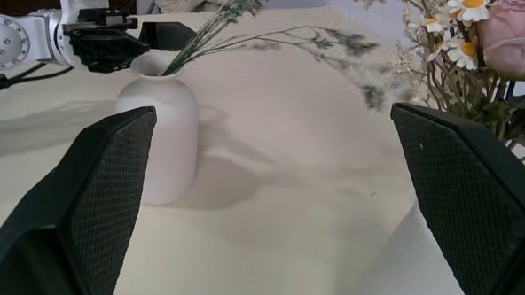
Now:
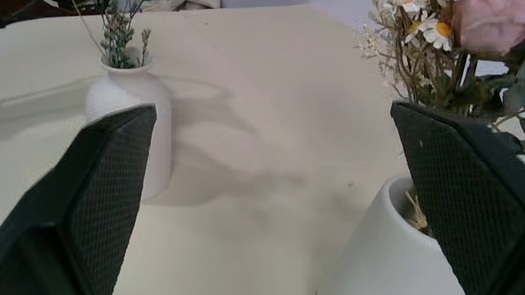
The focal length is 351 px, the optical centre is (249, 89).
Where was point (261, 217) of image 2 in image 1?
[287, 224]
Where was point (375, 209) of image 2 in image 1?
[412, 223]
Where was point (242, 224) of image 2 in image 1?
[269, 231]
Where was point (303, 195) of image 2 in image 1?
[329, 202]
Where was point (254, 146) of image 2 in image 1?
[278, 151]
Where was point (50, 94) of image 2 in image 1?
[78, 97]
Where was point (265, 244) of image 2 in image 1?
[292, 252]
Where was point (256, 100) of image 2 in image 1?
[279, 104]
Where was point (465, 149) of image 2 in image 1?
on the gripper
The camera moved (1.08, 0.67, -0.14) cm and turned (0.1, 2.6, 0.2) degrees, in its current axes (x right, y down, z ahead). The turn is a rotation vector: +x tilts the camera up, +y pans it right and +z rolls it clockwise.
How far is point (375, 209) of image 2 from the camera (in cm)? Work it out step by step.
In image 1: (412, 223)
Lens distortion: small
Without the rotation = (412, 223) rotated by (-0.1, -2.6, -0.2) degrees = (394, 221)
Parallax in x = 394 - 375 = 19 px
Pixels from centre = 394 - 249 = 145 px
Depth = (focal length × move right - pixels from centre × move ahead) / parallax = (351 × 1.08 - 145 × (-0.14)) / 19 = (379.08 - (-20.3)) / 19 = 399.38 / 19 = 21.0 cm
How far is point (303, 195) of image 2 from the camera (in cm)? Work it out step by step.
In image 1: (329, 202)
Lens distortion: small
Without the rotation = (329, 202) rotated by (-0.1, -2.6, -0.2) degrees = (313, 201)
Parallax in x = 313 - 303 = 10 px
Pixels from centre = 313 - 249 = 64 px
Depth = (focal length × move right - pixels from centre × move ahead) / parallax = (351 × 1.08 - 64 × (-0.14)) / 10 = (379.08 - (-8.96)) / 10 = 388.04 / 10 = 38.8 cm
